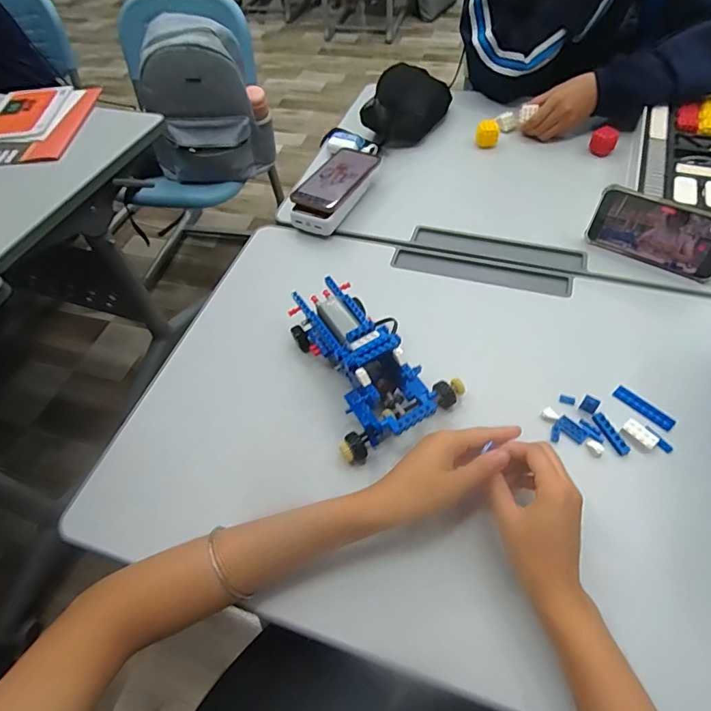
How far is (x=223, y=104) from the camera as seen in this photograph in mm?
1116

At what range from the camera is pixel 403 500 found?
38.5cm

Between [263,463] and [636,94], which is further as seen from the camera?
[636,94]

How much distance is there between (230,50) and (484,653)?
1.218 m

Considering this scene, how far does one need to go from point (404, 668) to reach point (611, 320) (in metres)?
0.444

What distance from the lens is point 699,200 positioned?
59.5 centimetres

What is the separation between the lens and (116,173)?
0.901 metres

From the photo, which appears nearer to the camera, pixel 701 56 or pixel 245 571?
pixel 245 571

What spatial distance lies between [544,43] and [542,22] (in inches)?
1.18

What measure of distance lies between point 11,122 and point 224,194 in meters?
0.486

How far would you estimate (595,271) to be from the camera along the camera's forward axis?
0.591 metres

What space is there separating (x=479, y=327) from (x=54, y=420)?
4.572 ft

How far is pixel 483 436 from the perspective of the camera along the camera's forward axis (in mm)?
402

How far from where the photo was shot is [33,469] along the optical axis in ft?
4.644

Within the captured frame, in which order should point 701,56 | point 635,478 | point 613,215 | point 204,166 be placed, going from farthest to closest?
point 204,166 → point 701,56 → point 613,215 → point 635,478

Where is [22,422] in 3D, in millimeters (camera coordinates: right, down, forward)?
(-985, 198, 1355)

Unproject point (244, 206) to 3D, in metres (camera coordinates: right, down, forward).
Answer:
(-0.446, -0.601, 1.844)

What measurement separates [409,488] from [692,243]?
1.538 ft

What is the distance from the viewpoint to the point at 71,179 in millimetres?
1115

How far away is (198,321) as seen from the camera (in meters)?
0.608

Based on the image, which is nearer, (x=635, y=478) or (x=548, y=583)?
(x=548, y=583)

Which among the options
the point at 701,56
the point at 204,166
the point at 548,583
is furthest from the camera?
the point at 204,166

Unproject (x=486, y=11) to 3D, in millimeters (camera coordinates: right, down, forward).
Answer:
(232, -604, 801)
